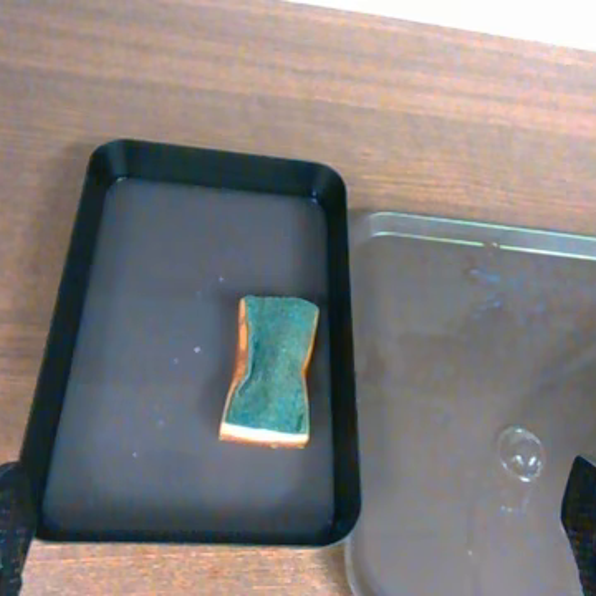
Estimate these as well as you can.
To reach the sponge, the hand has to go left.
To be level with the sponge, the gripper must still advance 196 millimeters.
